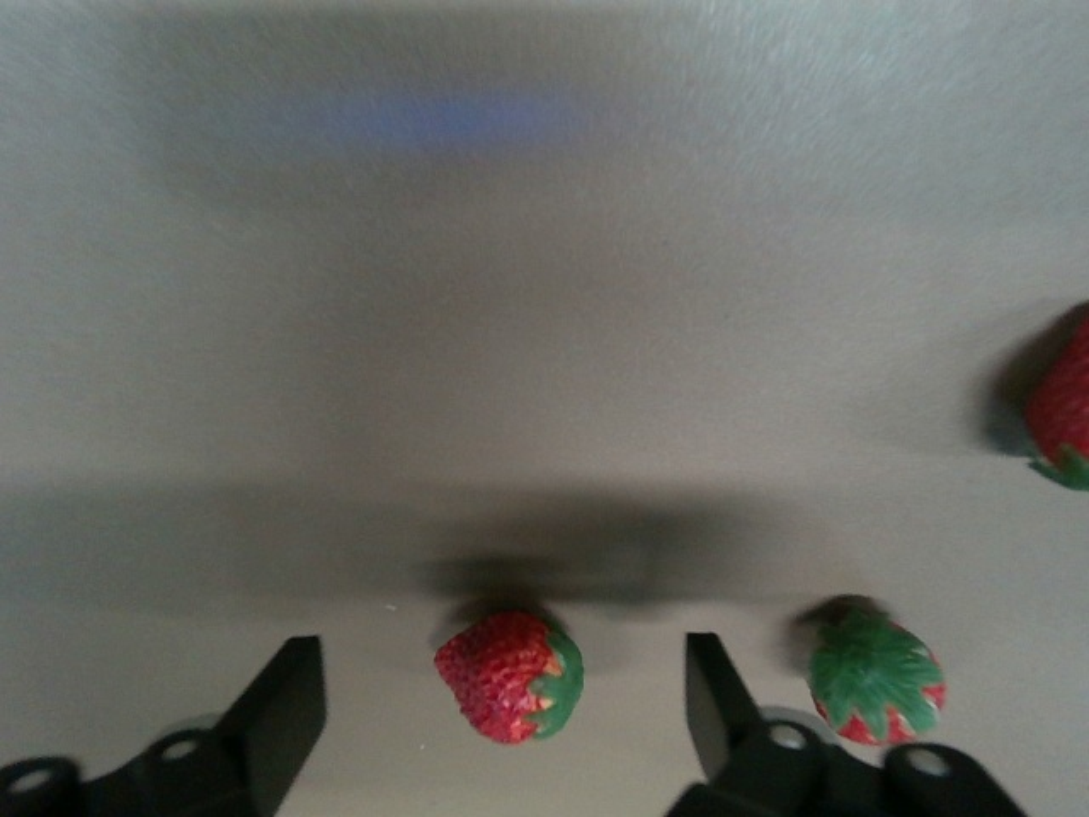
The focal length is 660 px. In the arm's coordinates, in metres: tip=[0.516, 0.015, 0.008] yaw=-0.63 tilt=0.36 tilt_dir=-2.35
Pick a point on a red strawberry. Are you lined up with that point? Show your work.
Red strawberry: at (1057, 409)
Spot straight below the gripper: (505, 650)
Offset right in the image: about 0.113 m
Offset up in the image: about 0.069 m
Image right, in the arm's axes = (cos(yaw), sin(yaw)) = (cos(-0.63), sin(-0.63)) = (0.808, -0.589)
Image up, in the arm's axes = (-sin(yaw), cos(yaw)) = (0.589, 0.808)
Move = offset right * image right + offset up * image up = 0.113 * (0.808, -0.589) + 0.069 * (0.589, 0.808) = (0.132, -0.011) m
New position = tip + move = (0.516, 0.015) + (0.132, -0.011) = (0.648, 0.004) m
Distance to move = sqrt(0.132^2 + (-0.011)^2) = 0.132 m
Lined up (within 0.02 m)? 0.132 >= 0.02, so no
